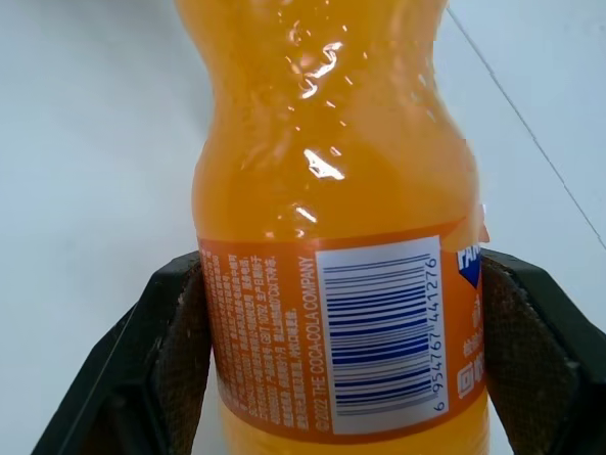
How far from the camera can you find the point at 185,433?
70 mm

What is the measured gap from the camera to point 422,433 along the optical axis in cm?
6.8

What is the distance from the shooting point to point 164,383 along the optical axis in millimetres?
62

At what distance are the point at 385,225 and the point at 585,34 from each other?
0.320 m

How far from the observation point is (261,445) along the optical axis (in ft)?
0.234

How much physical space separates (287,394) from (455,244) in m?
0.038

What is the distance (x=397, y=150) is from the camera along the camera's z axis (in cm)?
6.9

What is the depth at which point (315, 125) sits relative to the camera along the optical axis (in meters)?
0.069

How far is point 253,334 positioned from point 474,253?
42 millimetres

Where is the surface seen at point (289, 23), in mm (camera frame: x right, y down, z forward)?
(-2, -36, 69)

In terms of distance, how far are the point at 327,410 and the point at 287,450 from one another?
11mm

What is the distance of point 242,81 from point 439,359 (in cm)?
6.0

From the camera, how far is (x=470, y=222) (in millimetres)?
74

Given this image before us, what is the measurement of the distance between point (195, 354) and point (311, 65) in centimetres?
5.7

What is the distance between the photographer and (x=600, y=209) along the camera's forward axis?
0.818 ft

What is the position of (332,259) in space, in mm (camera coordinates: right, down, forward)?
(5, 5, 63)

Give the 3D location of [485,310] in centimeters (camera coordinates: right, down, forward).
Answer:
(3.6, 1.6, 7.9)

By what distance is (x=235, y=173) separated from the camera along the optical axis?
0.236 feet
